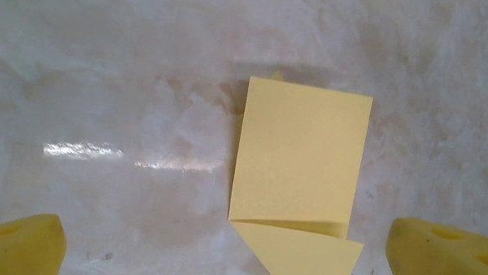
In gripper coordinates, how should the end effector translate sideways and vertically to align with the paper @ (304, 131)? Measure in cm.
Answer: 5.2 right and 3.6 down
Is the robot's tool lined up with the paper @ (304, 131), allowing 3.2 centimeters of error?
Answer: nope
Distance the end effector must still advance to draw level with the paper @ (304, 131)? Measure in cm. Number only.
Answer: 12.4
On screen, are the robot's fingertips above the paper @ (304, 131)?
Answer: nope
